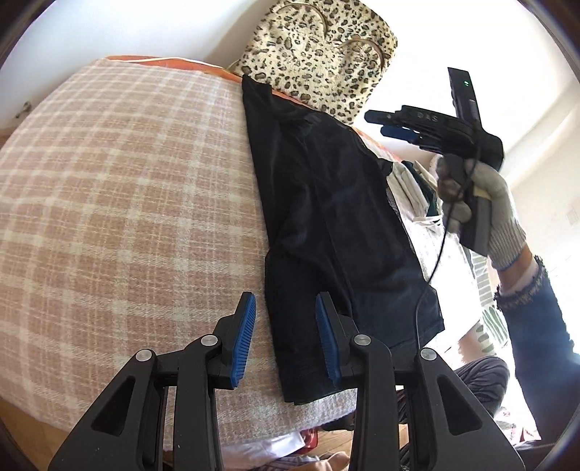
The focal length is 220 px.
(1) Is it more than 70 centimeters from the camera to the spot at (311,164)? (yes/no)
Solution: No.
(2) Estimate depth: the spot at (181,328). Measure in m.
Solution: Approximately 0.141 meters.
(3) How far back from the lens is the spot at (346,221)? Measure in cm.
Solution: Approximately 29.5 centimeters.
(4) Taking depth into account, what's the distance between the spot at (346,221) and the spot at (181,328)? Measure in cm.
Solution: Approximately 23.8 centimeters.
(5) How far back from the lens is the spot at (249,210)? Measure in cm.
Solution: Approximately 22.7 centimeters.
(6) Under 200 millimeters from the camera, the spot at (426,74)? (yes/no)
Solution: No.
